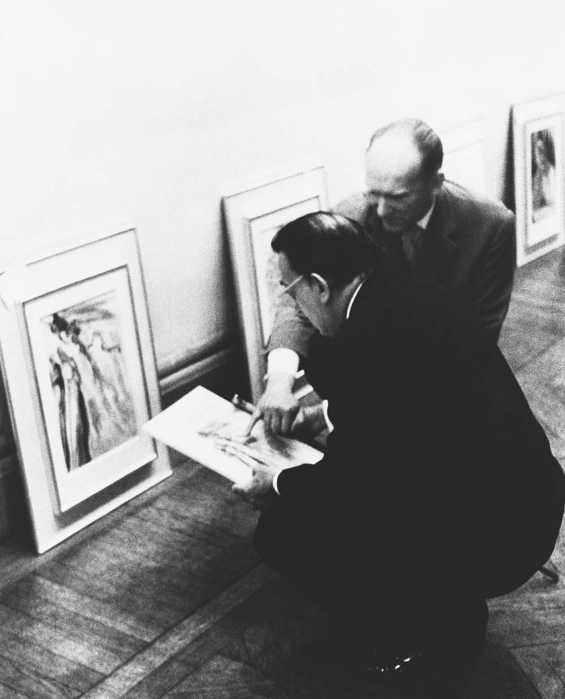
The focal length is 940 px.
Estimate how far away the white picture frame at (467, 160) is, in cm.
467.2
